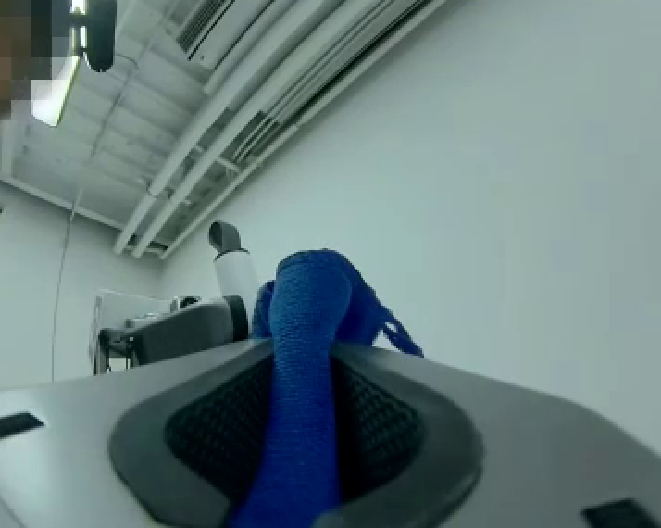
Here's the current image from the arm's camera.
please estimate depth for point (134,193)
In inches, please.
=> around 83.7 in
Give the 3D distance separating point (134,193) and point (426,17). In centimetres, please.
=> around 264.6 cm
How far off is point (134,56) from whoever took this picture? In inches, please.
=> around 45.8 in
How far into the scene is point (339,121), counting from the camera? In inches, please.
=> around 53.7 in
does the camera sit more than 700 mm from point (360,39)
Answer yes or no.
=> yes
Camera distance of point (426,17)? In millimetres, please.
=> around 1108 mm
